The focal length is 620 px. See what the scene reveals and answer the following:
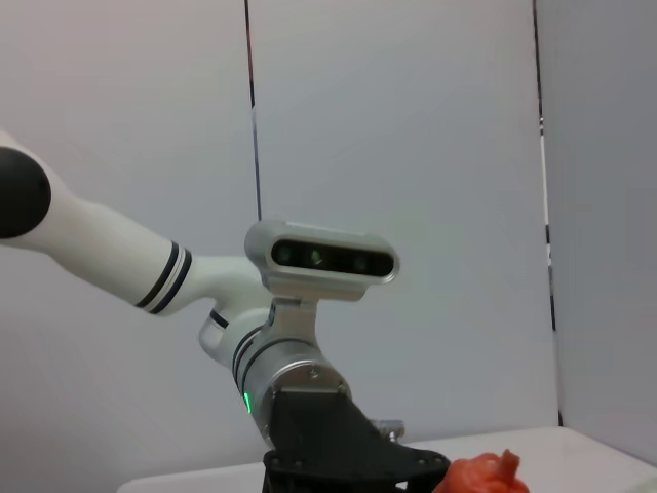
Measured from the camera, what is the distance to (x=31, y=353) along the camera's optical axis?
30.11 inches

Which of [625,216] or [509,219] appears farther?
[509,219]

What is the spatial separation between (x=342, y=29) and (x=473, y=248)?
13.59 inches

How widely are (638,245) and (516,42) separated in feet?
1.099

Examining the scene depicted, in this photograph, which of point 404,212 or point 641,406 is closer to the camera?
point 641,406

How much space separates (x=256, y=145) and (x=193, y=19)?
0.177 m

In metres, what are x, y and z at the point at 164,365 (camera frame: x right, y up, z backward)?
(-0.218, -0.149, -0.798)

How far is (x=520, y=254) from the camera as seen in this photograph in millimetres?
867

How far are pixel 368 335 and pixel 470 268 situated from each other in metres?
0.169

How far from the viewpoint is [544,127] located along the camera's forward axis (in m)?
0.866

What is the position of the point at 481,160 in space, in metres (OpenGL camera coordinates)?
(0.202, 0.121, -0.859)

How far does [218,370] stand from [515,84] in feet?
1.835

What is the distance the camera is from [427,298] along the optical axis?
0.852 m

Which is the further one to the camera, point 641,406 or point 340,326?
point 340,326

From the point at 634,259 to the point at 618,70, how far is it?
218mm

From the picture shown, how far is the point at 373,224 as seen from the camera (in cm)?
84.1

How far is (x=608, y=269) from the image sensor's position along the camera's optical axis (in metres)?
0.761

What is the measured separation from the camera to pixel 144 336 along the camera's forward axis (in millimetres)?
793

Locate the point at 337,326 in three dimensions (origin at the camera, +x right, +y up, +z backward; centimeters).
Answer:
(0.2, -10.5, -83.8)

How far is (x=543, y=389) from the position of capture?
87.4 centimetres

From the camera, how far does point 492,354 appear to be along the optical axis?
865 mm
